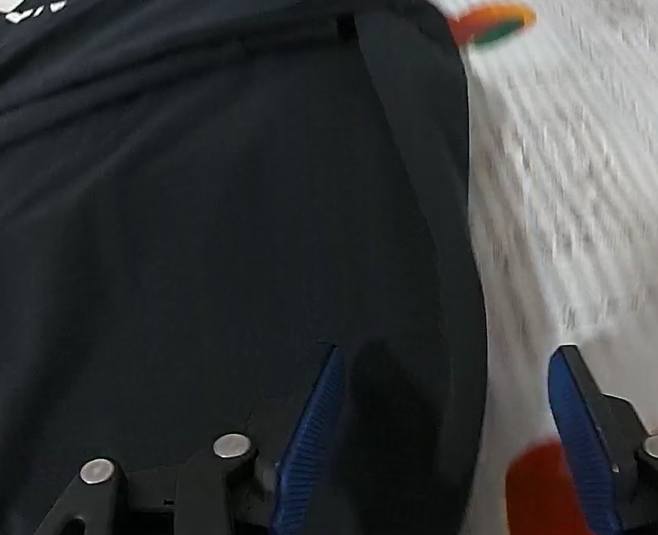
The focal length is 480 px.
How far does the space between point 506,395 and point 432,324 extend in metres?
0.031

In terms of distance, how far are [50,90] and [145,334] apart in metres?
0.233

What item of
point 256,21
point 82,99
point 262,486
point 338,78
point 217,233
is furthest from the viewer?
point 82,99

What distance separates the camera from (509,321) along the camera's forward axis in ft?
0.469

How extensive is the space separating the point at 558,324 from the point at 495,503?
60 mm

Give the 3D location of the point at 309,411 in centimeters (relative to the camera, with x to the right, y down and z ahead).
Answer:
(-0.5, 2.9, 9.4)

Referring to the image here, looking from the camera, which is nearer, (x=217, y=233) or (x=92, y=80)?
(x=217, y=233)

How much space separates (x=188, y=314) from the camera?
0.541ft

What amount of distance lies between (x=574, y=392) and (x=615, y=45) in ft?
0.703

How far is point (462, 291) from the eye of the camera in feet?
0.461

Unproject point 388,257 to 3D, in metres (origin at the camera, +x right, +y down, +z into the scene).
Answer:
(0.020, -0.003, 0.159)

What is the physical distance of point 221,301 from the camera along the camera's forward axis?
0.540 feet

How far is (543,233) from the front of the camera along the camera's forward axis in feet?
0.513

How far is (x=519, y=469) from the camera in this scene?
11.9 cm

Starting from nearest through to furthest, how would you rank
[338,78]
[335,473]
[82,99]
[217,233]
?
1. [335,473]
2. [217,233]
3. [338,78]
4. [82,99]

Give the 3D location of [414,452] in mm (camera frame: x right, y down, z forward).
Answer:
(22, 53, 126)

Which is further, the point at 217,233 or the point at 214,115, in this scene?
the point at 214,115

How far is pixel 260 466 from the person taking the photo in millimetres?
80

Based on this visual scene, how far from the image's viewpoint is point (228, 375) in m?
0.150

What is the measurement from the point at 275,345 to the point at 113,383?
65 millimetres

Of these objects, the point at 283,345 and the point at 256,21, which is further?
the point at 256,21

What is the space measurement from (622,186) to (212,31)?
228 millimetres

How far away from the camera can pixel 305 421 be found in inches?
3.56
